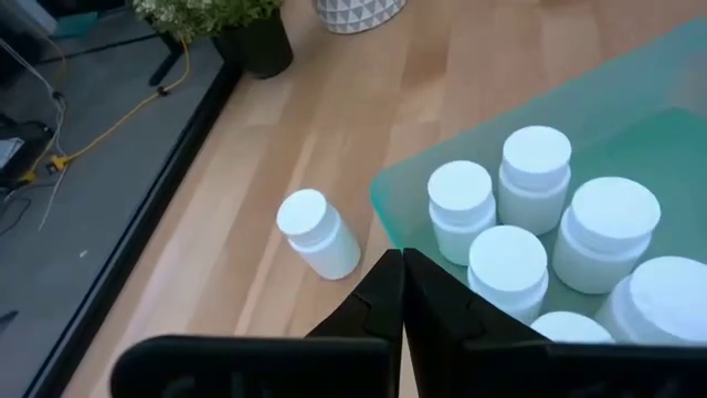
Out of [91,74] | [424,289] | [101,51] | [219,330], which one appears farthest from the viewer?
[101,51]

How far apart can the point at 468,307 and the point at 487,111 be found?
0.958 feet

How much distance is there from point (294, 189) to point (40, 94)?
383.9 centimetres

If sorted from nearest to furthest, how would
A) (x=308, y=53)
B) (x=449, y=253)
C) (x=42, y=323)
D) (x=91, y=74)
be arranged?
(x=449, y=253), (x=308, y=53), (x=42, y=323), (x=91, y=74)

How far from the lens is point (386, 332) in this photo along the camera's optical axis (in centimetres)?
6.0

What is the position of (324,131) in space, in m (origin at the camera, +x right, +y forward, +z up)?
(-0.034, 0.376, 0.075)

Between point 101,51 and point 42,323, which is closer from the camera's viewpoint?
point 42,323

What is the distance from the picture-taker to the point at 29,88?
10.245 ft

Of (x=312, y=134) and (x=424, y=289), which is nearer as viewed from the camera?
(x=424, y=289)

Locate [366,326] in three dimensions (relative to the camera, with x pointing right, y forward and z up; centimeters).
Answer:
(0.2, 6.1, -2.1)

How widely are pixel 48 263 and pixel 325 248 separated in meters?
2.151

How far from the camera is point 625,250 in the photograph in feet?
0.547

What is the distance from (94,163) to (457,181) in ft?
8.446

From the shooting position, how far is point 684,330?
0.439 ft

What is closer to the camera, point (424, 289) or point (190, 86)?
point (424, 289)

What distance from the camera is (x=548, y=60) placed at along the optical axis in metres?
0.336

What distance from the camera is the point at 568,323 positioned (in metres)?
0.147

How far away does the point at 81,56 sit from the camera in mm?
3303

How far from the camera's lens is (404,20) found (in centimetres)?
45.0

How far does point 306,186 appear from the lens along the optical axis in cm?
33.8

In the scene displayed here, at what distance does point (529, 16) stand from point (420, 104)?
0.533 ft

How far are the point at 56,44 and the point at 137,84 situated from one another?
177.0cm

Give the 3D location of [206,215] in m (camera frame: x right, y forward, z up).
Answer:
(-0.151, 0.357, -0.012)
